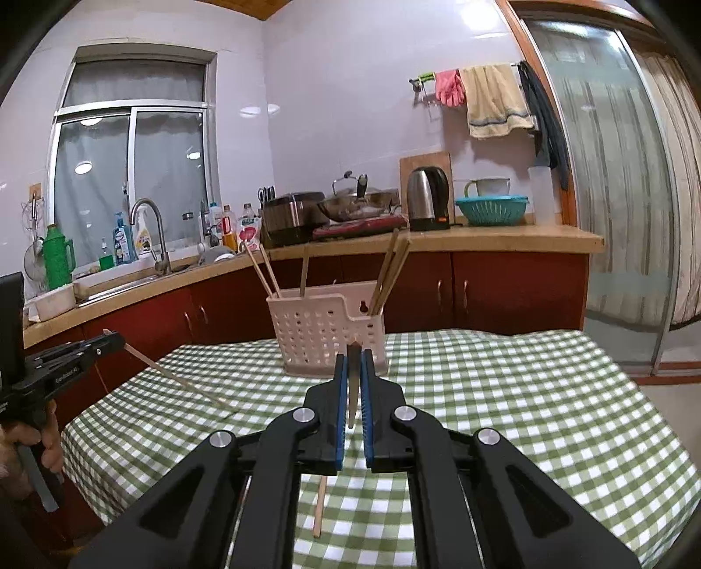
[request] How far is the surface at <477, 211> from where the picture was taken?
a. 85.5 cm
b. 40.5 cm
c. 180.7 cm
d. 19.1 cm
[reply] a.
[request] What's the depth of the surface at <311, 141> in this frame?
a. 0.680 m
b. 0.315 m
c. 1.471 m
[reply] c.
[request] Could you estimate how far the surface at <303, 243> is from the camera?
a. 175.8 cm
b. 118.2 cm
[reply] b.
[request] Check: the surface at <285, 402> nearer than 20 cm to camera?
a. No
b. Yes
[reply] a.
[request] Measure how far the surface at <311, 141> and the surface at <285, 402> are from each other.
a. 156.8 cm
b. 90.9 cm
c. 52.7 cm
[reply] a.
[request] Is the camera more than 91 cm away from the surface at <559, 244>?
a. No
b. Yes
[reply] a.
